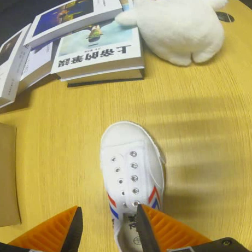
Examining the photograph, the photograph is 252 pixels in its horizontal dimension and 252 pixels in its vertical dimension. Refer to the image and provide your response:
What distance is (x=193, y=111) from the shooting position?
27.7cm

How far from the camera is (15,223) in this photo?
0.285m

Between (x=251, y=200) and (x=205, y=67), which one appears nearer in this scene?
(x=251, y=200)

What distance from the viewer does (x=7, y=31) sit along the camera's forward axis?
1.687ft

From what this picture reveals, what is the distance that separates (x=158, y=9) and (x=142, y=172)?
10.81 inches

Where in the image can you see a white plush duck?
(176, 18)

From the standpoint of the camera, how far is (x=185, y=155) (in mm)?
262

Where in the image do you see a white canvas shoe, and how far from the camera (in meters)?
[132,174], 0.219 meters

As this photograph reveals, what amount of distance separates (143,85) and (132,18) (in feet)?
0.470

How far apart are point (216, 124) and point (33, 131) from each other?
35.8cm

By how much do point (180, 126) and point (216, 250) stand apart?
0.758 ft

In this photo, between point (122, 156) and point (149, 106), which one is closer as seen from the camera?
point (122, 156)

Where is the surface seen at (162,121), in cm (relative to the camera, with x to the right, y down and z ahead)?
(5.9, -0.9, 28.6)

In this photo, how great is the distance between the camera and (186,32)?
0.730 feet

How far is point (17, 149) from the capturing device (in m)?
0.355

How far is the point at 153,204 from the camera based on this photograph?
7.95 inches

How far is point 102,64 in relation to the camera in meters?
0.277

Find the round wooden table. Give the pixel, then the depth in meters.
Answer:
(244,141), 0.241 meters

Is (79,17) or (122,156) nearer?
(122,156)

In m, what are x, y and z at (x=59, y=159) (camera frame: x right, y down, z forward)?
(-0.125, 0.072, 0.317)
